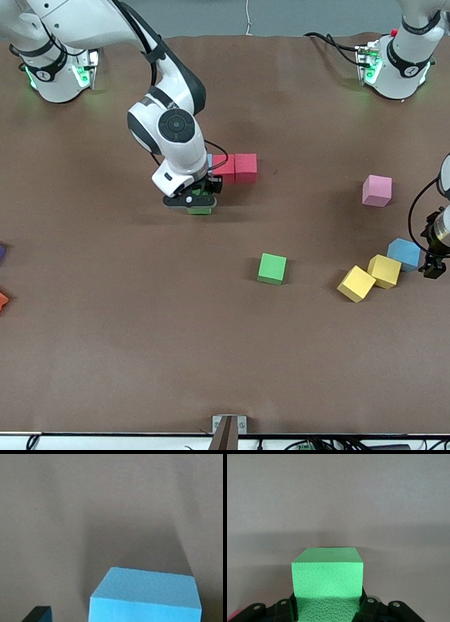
Given pixel 153,599 and pixel 66,614, return the one closer to the camera.
pixel 153,599
Estimate the true distance between pixel 206,610 and pixel 14,562. Give it in millimeters.
142
Range to pixel 43,534? Give it in millimeters.
238
What is the distance between the camera and pixel 14,562? Give it in millimeters.
246
which one is more distant pixel 155,503 or pixel 150,597
pixel 155,503
